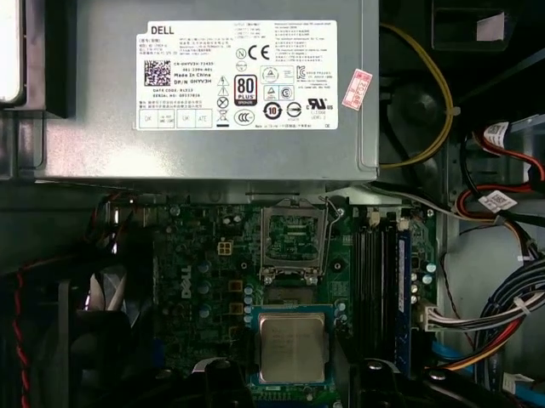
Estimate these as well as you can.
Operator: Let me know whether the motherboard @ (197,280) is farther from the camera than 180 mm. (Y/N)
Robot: Y
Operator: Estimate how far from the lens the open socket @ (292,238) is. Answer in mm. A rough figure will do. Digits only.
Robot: 271
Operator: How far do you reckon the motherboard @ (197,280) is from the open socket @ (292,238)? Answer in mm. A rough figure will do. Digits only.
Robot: 84
